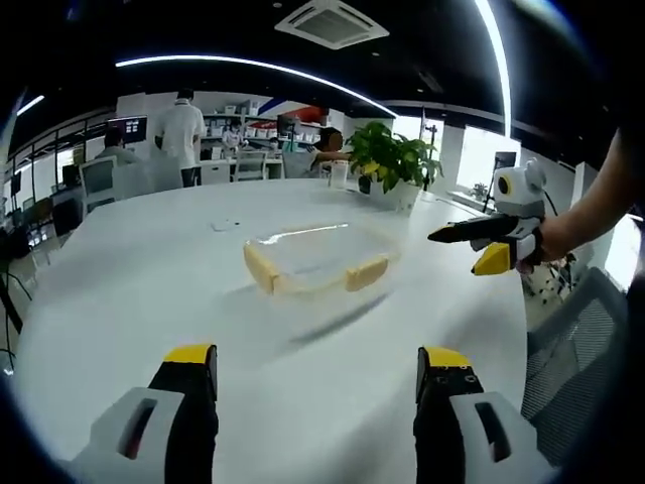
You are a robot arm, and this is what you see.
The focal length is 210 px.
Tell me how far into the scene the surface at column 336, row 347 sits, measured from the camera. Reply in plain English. It's roughly 197 mm from the lens.
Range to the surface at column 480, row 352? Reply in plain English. 186 mm from the camera.
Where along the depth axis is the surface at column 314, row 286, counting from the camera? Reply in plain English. 172 mm or so.
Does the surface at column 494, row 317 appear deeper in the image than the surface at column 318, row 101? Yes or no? no
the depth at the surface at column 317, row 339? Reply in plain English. It's 205 mm away.
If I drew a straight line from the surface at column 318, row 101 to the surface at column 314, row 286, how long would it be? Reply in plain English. 6278 mm
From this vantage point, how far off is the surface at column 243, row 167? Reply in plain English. The surface at column 243, row 167 sits about 2865 mm away.
